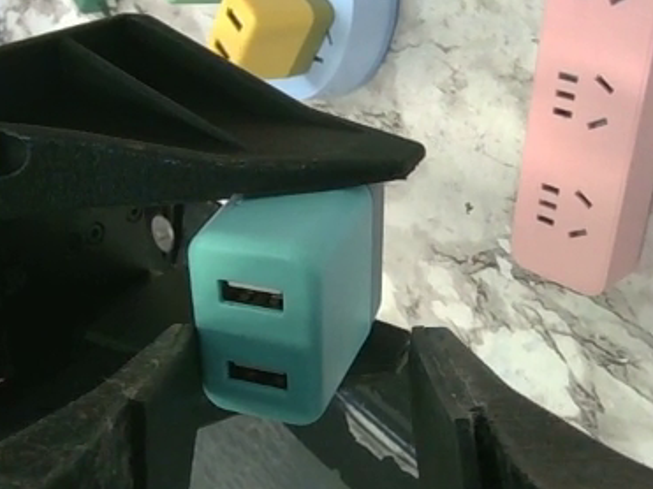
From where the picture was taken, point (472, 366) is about 0.115 m away.
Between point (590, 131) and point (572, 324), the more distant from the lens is point (572, 324).
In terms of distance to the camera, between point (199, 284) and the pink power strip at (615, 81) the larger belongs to the pink power strip at (615, 81).
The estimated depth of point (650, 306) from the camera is 0.295 m.
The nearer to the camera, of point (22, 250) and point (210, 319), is point (210, 319).
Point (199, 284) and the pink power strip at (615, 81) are 0.176 m apart.
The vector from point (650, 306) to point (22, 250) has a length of 0.232 m.
